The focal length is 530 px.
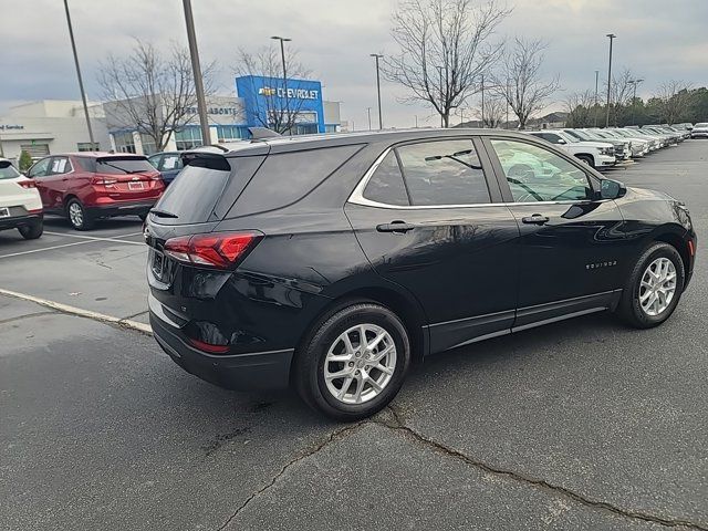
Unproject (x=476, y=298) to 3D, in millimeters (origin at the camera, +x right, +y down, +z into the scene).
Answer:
(813, 217, 3494)

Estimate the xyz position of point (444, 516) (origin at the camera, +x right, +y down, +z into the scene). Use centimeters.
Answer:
(40, 112, 236)

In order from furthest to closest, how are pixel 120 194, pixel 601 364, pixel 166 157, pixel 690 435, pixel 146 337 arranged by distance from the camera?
pixel 166 157 > pixel 120 194 > pixel 146 337 > pixel 601 364 > pixel 690 435

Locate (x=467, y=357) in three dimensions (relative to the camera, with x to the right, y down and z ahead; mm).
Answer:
(858, 699, 3975)

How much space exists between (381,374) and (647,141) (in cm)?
3335

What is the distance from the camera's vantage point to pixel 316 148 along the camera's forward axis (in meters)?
3.15

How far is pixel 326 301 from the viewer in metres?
2.94

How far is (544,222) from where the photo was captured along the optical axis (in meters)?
3.69

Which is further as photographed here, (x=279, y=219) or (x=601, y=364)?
(x=601, y=364)

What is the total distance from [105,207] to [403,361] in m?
9.76

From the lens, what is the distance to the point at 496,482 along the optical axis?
2.55 m

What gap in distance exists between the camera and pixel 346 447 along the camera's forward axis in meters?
2.92

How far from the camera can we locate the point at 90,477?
276 centimetres

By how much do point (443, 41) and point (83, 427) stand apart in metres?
16.8

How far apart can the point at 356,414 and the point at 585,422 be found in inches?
52.1

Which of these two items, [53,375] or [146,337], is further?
[146,337]

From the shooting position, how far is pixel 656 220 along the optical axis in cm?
424

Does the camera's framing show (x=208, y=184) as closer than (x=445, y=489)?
No

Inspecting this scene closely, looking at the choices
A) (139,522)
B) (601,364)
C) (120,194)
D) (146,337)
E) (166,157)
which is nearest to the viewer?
(139,522)

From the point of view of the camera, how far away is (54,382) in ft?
12.9

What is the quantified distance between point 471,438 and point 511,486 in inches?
17.0

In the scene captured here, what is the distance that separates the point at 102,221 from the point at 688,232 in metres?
12.7

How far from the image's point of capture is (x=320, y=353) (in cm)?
297
